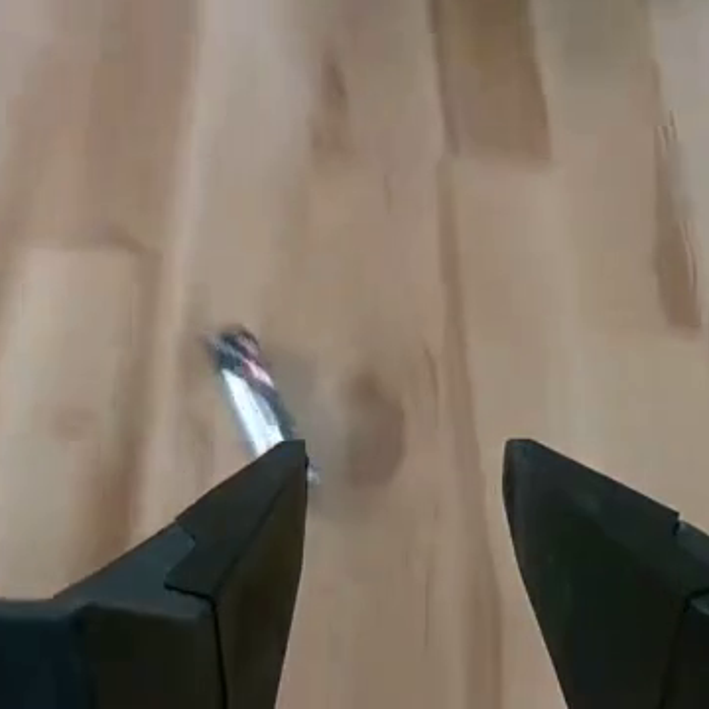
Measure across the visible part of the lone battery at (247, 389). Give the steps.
Real span ≈ 1.4 cm
Opposite edges: (229, 399), (271, 378)
Apparent span = sqrt((271 - 229)^2 + (399 - 378)^2) = 47 px
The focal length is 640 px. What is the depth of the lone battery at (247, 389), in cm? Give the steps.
Depth = focal length * real span / apparent span = 640 * 1.4 / 47 = 19.1 cm
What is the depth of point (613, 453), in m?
0.190
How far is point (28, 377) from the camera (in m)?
0.181
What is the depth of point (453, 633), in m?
0.168
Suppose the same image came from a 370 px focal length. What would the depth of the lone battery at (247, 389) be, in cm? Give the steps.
Depth = focal length * real span / apparent span = 370 * 1.4 / 47 = 11.0 cm
